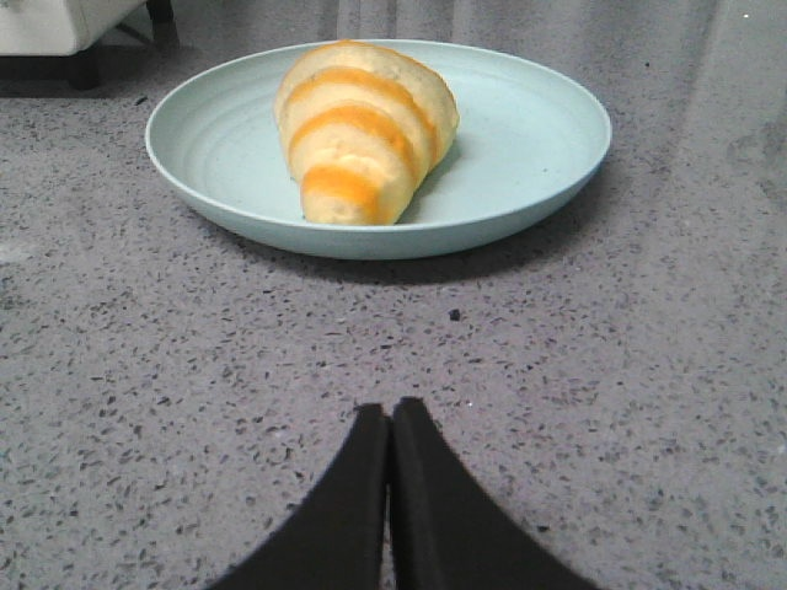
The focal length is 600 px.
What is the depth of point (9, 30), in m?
0.318
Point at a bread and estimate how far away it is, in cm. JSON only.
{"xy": [367, 119], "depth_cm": 23.3}
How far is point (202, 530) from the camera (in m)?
0.142
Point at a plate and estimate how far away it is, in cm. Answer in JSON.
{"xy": [534, 135], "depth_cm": 29.8}
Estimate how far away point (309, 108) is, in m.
0.244
